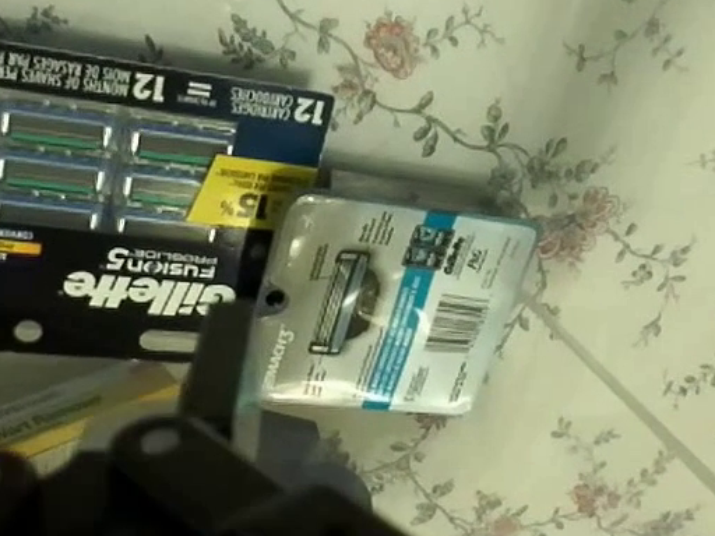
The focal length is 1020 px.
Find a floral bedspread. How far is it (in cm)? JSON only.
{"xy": [609, 32], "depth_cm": 41.5}
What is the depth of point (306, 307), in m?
0.401
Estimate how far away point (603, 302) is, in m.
0.481
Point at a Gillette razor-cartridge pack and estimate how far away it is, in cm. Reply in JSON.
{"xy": [391, 277], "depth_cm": 40.7}
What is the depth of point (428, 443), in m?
0.494
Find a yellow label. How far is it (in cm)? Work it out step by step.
Location: (249, 189)
Opposite edges: (248, 227), (256, 161)
Span in the image = √((256 − 248)² + (227 − 161)²) = 66 px
Physical span ≈ 2.7 cm
Depth = focal length × physical span / span in the image = 1020 × 2.7 / 66 = 41.7 cm
